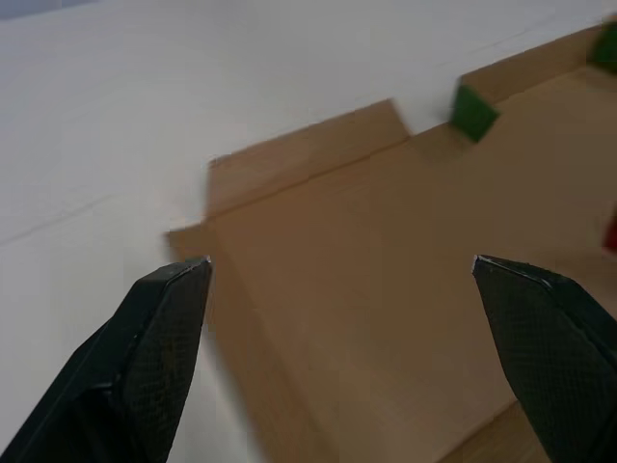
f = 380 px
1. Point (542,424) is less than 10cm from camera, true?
Yes.
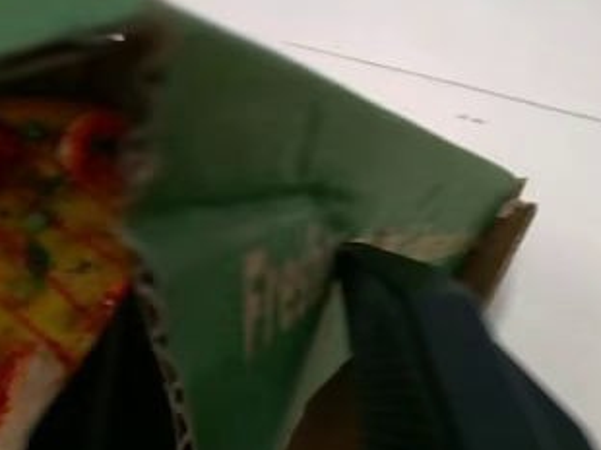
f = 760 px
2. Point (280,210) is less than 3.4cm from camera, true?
No.
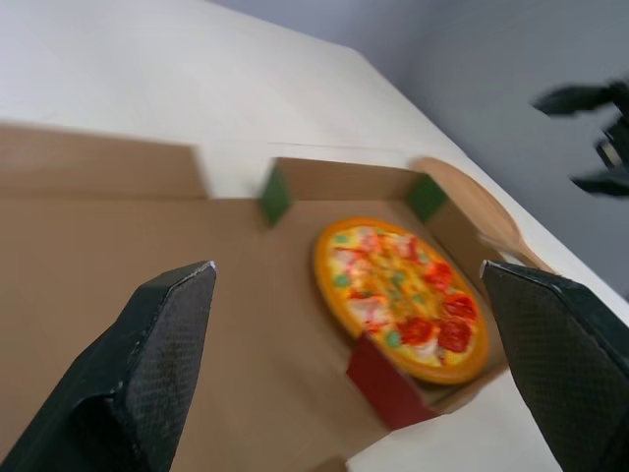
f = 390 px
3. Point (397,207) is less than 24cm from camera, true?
No.
